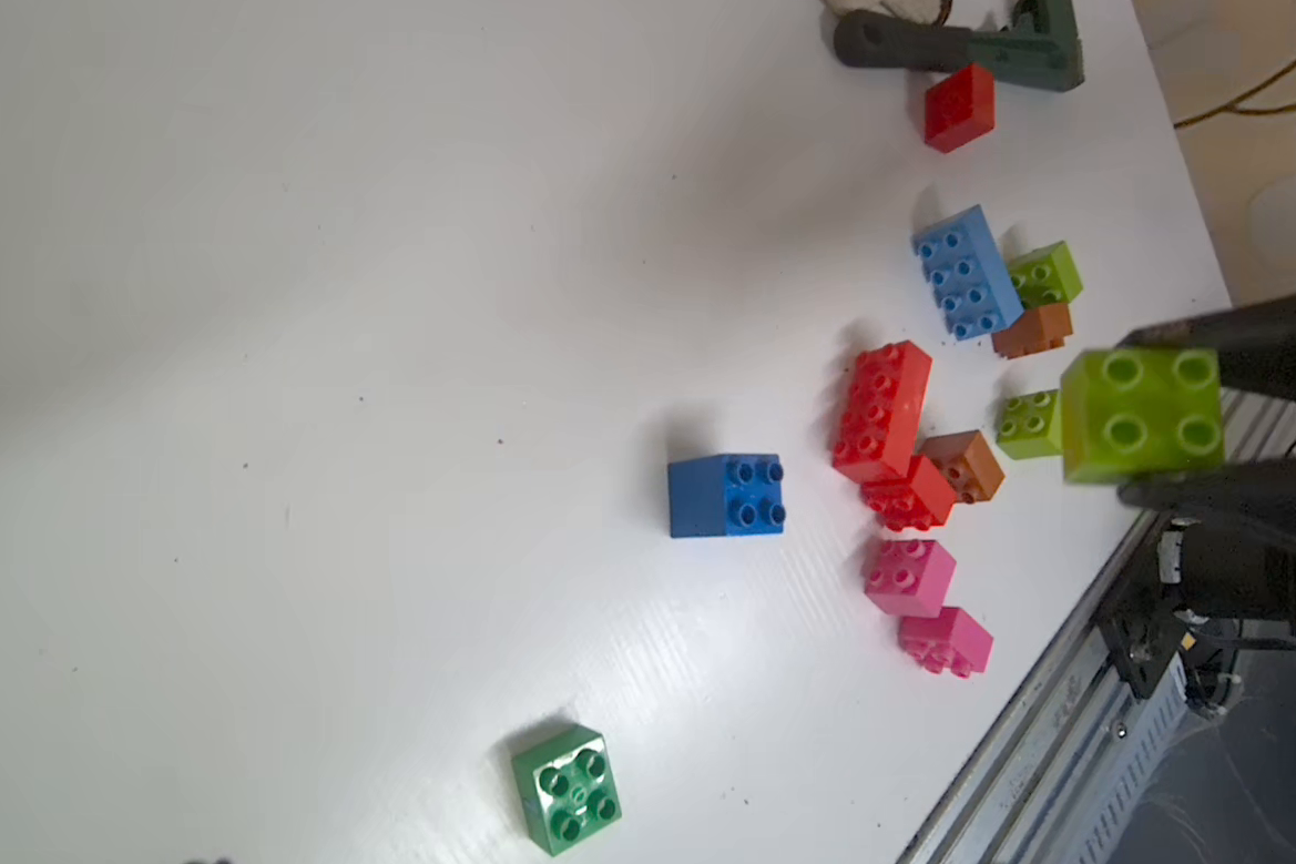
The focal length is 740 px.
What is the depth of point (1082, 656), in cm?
47.5
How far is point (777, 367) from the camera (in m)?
0.37
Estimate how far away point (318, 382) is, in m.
0.26
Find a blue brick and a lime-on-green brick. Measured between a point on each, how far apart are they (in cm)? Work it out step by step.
Blue brick: pixel (724, 491), depth ≈ 29.7 cm
Lime-on-green brick: pixel (1138, 398), depth ≈ 20.8 cm
Offset across the image ≈ 10.4 cm
Depth offset = 29.7 - 20.8 = 8.9 cm
Total distance = sqrt(offset across the image^2 + depth offset^2) = sqrt(10.4^2 + 8.9^2) = 13.7 cm
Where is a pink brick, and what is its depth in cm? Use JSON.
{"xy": [908, 579], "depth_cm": 36.3}
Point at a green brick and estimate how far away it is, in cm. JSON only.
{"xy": [1027, 436], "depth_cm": 43.4}
